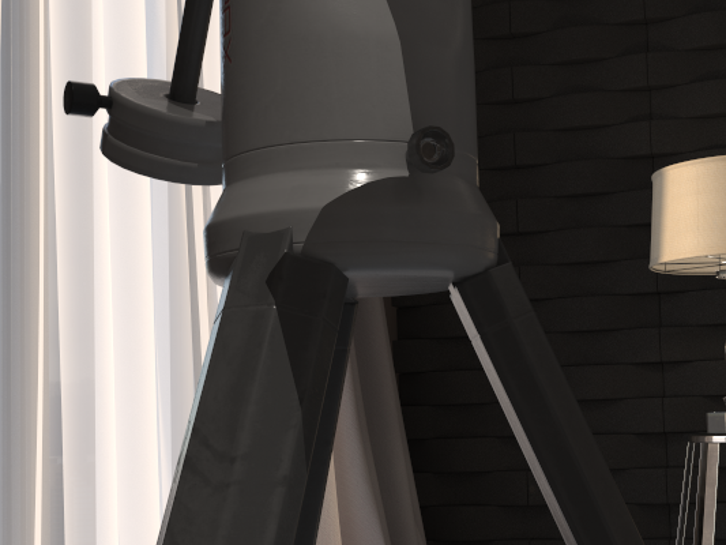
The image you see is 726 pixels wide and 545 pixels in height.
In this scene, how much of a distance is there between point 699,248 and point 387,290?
2349mm

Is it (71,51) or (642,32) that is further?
(642,32)

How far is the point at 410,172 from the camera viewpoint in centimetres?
38

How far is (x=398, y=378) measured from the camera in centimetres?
368

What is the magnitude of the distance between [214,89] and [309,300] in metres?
2.14

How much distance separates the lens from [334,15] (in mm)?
388

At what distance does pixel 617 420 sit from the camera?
11.1 feet

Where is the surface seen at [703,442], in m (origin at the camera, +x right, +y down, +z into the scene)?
(0.78, 0.39, 2.68)

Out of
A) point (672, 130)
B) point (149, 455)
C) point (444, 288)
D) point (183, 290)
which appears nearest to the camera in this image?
point (444, 288)

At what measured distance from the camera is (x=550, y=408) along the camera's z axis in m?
0.39

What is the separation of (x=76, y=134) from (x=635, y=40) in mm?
2160

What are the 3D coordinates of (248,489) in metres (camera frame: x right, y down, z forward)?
(-0.03, 0.06, 0.34)

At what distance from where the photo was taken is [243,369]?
1.17 ft

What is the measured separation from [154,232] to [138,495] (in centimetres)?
46

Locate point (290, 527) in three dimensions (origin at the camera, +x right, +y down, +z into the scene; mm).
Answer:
(-20, 73, 343)

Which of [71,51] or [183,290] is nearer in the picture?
[71,51]

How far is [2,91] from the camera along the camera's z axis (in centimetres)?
162

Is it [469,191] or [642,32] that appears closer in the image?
[469,191]

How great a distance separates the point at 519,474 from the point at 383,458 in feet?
1.41

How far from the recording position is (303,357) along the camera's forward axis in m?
0.36

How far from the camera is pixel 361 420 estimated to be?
10.3ft

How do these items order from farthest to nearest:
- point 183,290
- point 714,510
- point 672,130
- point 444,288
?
point 672,130 → point 714,510 → point 183,290 → point 444,288

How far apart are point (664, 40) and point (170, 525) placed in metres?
3.32
